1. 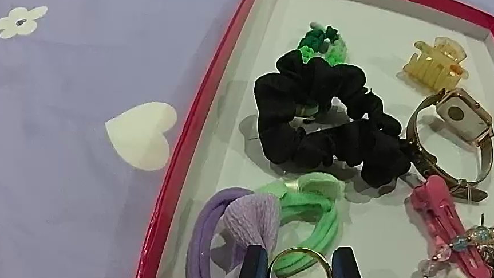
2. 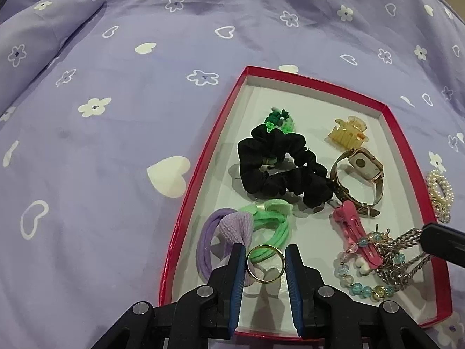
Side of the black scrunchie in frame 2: right.
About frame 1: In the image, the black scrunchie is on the right.
